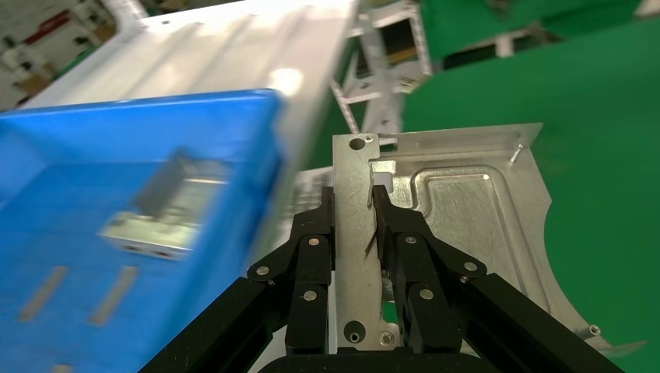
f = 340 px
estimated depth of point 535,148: 541 millimetres
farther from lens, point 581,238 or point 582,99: point 582,99
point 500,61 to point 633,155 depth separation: 261 millimetres
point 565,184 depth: 481 millimetres
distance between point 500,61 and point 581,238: 465 millimetres
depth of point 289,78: 444 millimetres
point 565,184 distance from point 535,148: 84 millimetres
